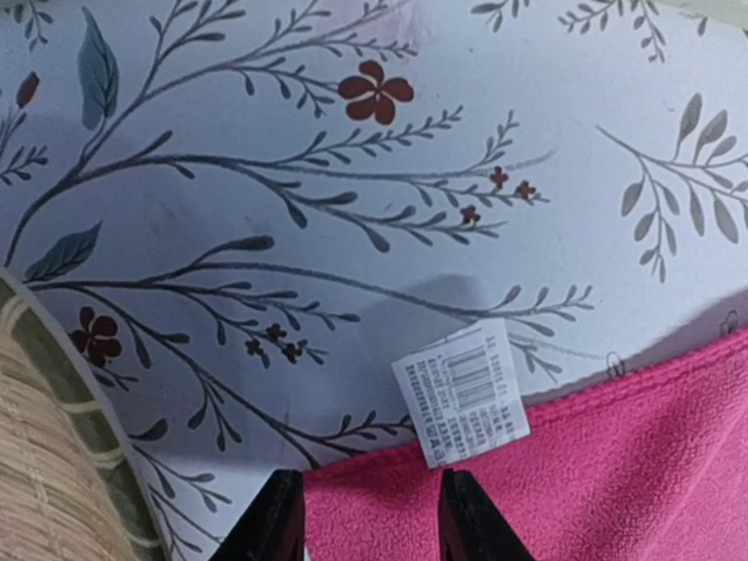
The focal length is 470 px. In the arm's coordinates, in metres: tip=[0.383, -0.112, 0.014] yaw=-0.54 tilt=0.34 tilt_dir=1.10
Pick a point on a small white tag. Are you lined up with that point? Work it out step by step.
Small white tag: at (459, 383)
Spot straight below the gripper: (373, 466)
Offset right in the image ≈ 0.020 m
Offset up in the image ≈ 0.020 m
Image right, in the arm's axes = (cos(yaw), sin(yaw)) = (cos(-0.54), sin(-0.54)) = (0.858, -0.514)
Image up, in the arm's axes = (-sin(yaw), cos(yaw)) = (0.514, 0.858)
Move = offset right × image right + offset up × image up = 0.020 × (0.858, -0.514) + 0.020 × (0.514, 0.858) = (0.027, 0.007) m
Target = tip + move = (0.383, -0.112) + (0.027, 0.007) = (0.410, -0.105) m
Length of the move = √(0.027² + 0.007²) = 0.028 m
Lined up (within 0.02 m)? 0.028 ≥ 0.02, so no
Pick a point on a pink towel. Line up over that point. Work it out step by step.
Pink towel: at (667, 476)
Spot straight below the gripper: (373, 466)
Offset right in the image ≈ 0.076 m
Offset up in the image ≈ -0.006 m
Image right, in the arm's axes = (cos(yaw), sin(yaw)) = (cos(-0.54), sin(-0.54)) = (0.858, -0.514)
Image up, in the arm's axes = (-sin(yaw), cos(yaw)) = (0.514, 0.858)
Move = offset right × image right + offset up × image up = 0.076 × (0.858, -0.514) + (-0.006) × (0.514, 0.858) = (0.062, -0.044) m
Target = tip + move = (0.383, -0.112) + (0.062, -0.044) = (0.445, -0.156) m
Length of the move = √(0.062² + (-0.044)²) = 0.076 m
Already lined up (within 0.02 m)? 0.076 ≥ 0.02, so no
